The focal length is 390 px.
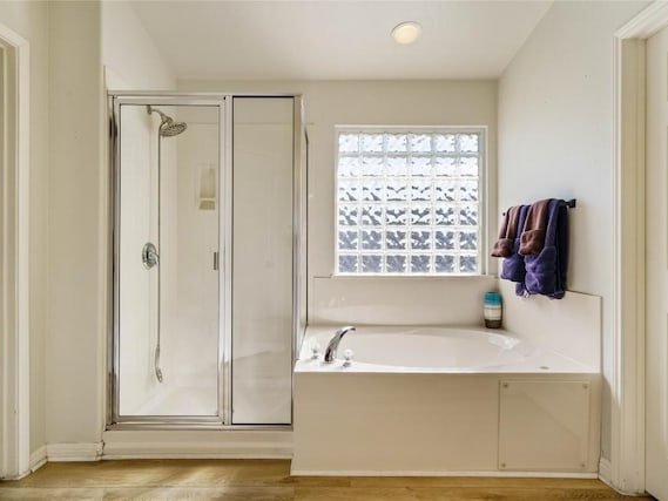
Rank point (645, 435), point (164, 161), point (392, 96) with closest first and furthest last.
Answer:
point (645, 435), point (164, 161), point (392, 96)

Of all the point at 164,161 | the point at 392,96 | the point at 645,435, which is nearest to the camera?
the point at 645,435

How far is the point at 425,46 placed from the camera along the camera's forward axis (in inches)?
94.1

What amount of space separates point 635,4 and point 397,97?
1363mm

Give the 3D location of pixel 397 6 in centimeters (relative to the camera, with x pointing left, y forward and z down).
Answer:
(-35, 216, -135)

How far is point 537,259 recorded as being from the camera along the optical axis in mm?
1956

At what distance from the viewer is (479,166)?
277 centimetres

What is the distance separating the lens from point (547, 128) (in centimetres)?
212

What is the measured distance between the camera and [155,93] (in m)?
1.89

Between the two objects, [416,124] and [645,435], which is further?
[416,124]

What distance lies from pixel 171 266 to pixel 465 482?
1705 millimetres

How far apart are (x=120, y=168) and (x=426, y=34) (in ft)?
6.12

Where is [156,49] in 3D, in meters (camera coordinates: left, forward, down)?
(1.09, 2.38, -1.23)

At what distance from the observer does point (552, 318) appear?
207cm

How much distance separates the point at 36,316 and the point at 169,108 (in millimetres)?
1151

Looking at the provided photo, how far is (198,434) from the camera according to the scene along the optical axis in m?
1.88

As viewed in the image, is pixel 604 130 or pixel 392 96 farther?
pixel 392 96

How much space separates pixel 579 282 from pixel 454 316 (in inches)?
36.5

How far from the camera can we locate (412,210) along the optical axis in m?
2.76

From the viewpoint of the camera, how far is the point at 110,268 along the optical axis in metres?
1.90

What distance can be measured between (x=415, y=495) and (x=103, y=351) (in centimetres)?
154

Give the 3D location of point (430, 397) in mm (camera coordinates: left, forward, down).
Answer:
(-415, 1693, 634)

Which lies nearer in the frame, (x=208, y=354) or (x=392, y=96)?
(x=208, y=354)
